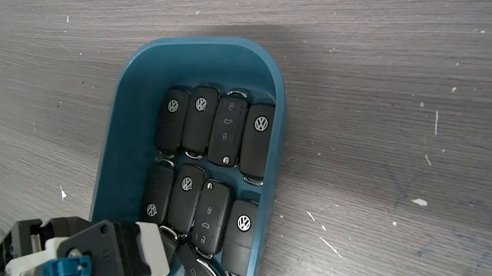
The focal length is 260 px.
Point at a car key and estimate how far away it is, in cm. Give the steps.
Position in the image: (214, 203)
Edge pixels: (203, 255), (219, 182)
Apparent size = sqrt((219 - 203)^2 + (255 - 182)^2) = 75 px
Physical size ≈ 6.7 cm
Depth = focal length * physical size / apparent size = 260 * 6.7 / 75 = 23.2 cm
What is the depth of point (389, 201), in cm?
20.3
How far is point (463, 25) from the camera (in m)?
0.192
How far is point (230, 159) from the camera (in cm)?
24.4
